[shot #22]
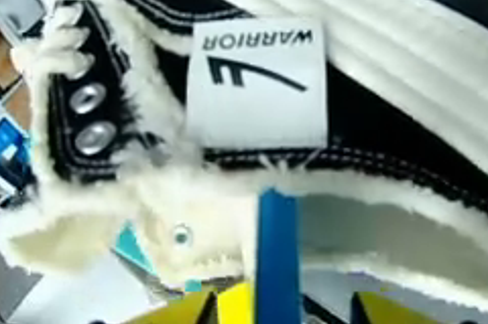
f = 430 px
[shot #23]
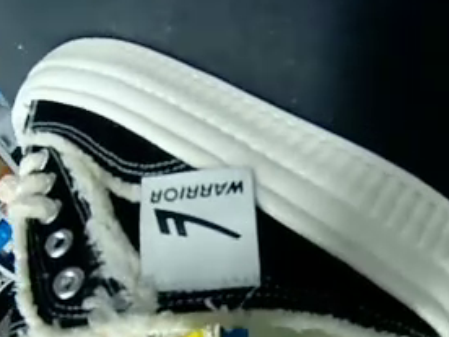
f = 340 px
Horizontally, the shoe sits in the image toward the right.
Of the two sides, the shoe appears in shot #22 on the right.
